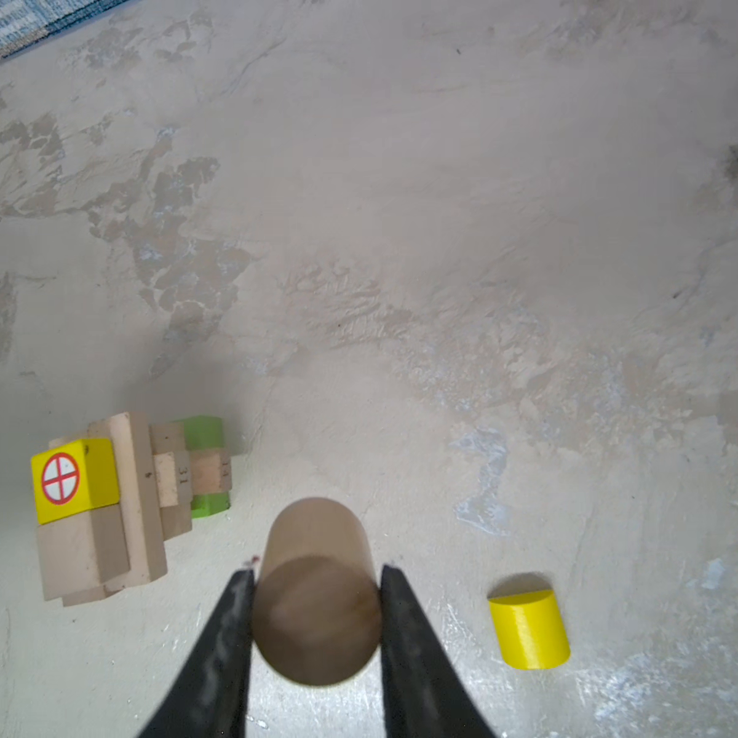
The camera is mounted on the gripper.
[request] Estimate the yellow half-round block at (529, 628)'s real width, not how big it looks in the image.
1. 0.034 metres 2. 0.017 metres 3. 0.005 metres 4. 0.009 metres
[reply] 1
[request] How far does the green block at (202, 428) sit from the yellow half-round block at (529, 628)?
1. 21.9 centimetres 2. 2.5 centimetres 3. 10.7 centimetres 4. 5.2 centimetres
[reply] 1
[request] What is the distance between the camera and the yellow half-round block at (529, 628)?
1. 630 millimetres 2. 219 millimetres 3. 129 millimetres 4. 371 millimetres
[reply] 2
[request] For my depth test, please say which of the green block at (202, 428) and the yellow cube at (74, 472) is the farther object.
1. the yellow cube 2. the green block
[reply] 2
